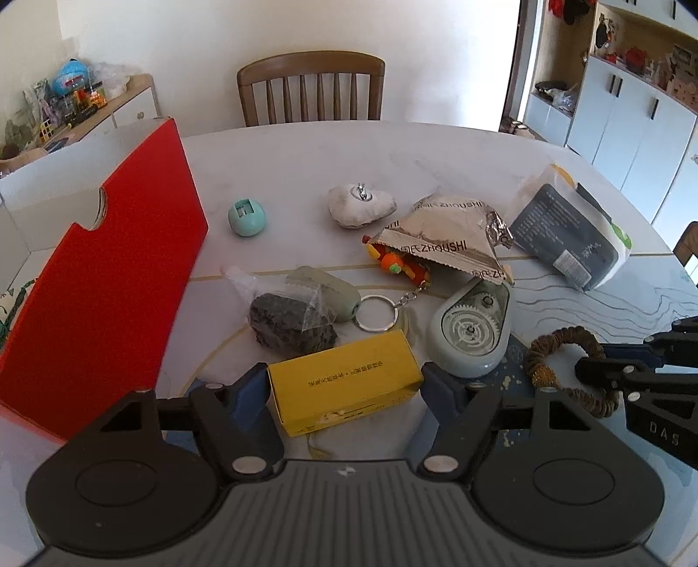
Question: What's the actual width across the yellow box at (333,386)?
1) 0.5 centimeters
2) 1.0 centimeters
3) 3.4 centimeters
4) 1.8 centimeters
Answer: 3

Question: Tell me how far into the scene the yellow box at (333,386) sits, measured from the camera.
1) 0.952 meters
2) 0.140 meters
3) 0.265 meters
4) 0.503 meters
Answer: 2

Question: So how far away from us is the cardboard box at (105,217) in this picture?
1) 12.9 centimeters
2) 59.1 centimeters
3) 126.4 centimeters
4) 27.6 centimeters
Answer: 1

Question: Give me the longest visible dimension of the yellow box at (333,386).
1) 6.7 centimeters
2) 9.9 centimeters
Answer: 1

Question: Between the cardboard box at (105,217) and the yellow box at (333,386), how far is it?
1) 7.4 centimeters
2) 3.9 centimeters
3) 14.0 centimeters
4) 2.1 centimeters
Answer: 3

